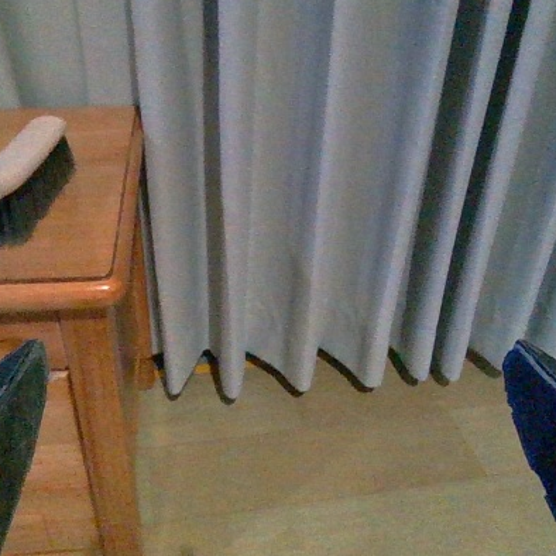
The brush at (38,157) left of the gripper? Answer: yes
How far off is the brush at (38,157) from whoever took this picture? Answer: 47 cm
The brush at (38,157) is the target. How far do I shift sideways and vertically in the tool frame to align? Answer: left 17 cm and down 11 cm
